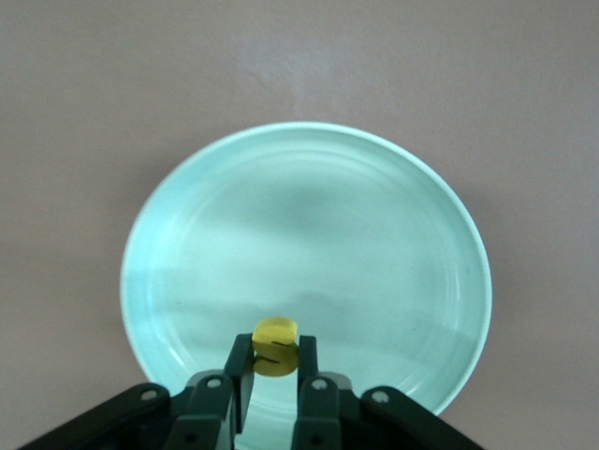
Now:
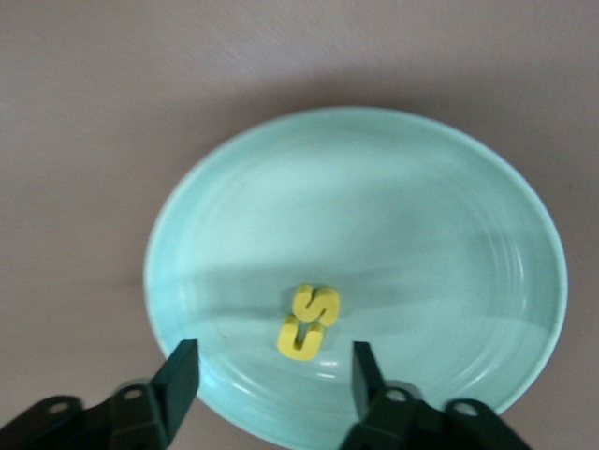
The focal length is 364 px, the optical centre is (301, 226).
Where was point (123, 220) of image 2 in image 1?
[131, 161]
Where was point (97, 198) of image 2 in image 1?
[117, 132]
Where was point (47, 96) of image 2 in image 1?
[116, 28]
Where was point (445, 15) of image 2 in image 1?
[458, 100]
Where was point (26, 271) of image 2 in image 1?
[4, 174]
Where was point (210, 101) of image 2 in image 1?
[258, 90]
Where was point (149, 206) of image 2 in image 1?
[163, 157]
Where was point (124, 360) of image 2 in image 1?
[63, 298]
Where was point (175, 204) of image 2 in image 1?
[200, 158]
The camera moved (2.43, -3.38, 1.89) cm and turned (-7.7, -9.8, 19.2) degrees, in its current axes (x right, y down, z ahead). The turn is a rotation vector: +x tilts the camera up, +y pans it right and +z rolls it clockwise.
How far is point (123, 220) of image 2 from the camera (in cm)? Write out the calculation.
Same point in image 1: (131, 161)
Lens distortion: small
With the camera's turn undone = (131, 161) rotated by (7.7, 9.8, -19.2) degrees = (179, 164)
Shift in x = 179 - 123 = 56 px
Pixels from centre = 179 - 301 = -122 px
Depth = (focal length × move right - pixels from centre × move ahead) / shift = (364 × 2.43 - (-122) × 1.89) / 56 = (884.52 - (-230.58)) / 56 = 1115.1 / 56 = 19.9 cm
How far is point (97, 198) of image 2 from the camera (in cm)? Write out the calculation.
Same point in image 1: (117, 132)
Lens distortion: small
With the camera's turn undone = (117, 132) rotated by (7.7, 9.8, -19.2) degrees = (157, 142)
Shift in x = 157 - 97 = 60 px
Pixels from centre = 157 - 301 = -144 px
Depth = (focal length × move right - pixels from centre × move ahead) / shift = (364 × 2.43 - (-144) × 1.89) / 60 = (884.52 - (-272.16)) / 60 = 1156.68 / 60 = 19.3 cm
